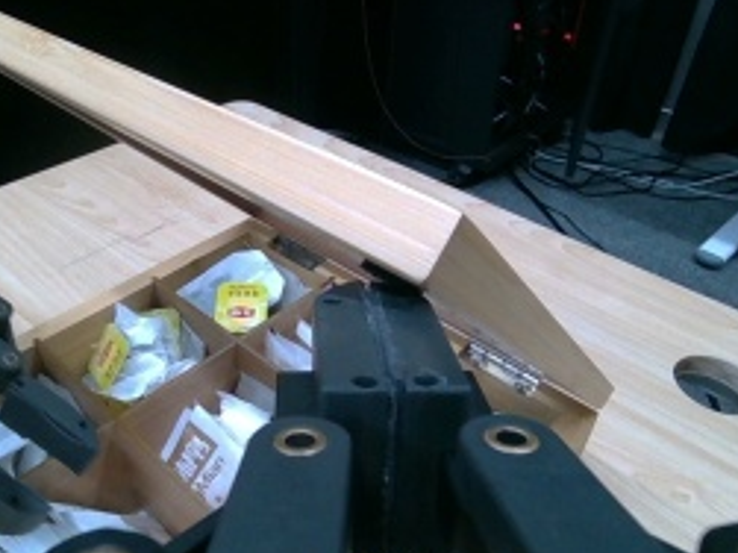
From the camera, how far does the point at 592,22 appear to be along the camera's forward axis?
2.083m

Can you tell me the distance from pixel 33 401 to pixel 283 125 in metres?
0.503

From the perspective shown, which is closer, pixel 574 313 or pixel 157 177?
pixel 574 313

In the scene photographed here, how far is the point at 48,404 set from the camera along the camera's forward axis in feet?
0.724

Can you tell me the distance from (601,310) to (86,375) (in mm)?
342

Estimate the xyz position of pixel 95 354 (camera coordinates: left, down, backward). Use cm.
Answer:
(14.1, 4.0, -31.7)

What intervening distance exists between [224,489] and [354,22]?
5.864 ft

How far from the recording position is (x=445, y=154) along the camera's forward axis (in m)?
1.974

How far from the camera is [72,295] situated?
438 millimetres

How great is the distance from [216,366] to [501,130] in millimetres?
1813

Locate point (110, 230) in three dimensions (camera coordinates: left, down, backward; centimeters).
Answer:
(21.1, -3.7, -50.5)

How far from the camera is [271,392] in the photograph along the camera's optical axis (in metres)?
0.301

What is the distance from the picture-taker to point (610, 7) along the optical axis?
1605 millimetres

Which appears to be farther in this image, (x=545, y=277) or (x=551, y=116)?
(x=551, y=116)

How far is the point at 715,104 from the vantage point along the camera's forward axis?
86.48 inches

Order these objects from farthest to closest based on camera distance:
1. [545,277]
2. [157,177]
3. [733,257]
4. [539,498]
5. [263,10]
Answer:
[733,257] > [263,10] > [157,177] > [545,277] > [539,498]

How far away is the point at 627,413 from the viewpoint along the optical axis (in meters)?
0.389
